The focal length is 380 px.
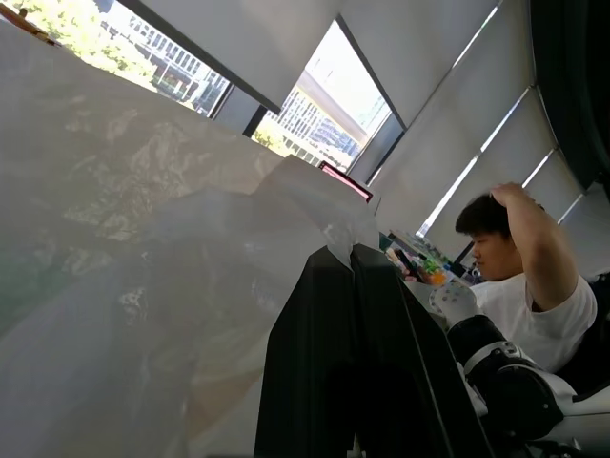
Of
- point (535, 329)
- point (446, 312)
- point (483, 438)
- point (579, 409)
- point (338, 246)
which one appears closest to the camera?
point (483, 438)

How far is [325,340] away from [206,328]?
0.055 metres

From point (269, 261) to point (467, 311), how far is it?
36.5 centimetres

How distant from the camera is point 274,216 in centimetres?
11.1

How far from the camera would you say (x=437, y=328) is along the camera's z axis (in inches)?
2.66

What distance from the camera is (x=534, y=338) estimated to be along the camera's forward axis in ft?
2.902

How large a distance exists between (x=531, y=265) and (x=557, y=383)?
63.0 cm

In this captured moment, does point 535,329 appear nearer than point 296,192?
No

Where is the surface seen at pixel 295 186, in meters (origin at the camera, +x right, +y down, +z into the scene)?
(-0.003, -0.013, 0.113)

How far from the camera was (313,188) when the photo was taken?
0.367ft

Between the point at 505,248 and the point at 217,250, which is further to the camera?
the point at 505,248

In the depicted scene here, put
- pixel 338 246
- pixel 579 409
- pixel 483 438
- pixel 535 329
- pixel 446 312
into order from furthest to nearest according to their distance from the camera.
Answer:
pixel 535 329 → pixel 446 312 → pixel 579 409 → pixel 338 246 → pixel 483 438

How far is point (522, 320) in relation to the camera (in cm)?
89.2

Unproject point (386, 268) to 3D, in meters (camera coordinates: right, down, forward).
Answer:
(0.017, 0.008, 0.079)

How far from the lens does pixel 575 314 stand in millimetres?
855

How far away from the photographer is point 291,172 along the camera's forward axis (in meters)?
0.117

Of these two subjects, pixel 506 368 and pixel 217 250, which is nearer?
pixel 217 250

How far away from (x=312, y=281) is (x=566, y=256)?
968 millimetres

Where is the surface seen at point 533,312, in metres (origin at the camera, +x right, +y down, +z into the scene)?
(0.536, 0.192, 0.885)

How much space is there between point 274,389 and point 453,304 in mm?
401

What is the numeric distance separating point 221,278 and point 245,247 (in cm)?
1.1

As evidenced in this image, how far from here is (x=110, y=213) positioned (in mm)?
139

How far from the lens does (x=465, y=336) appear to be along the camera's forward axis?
36.6 centimetres
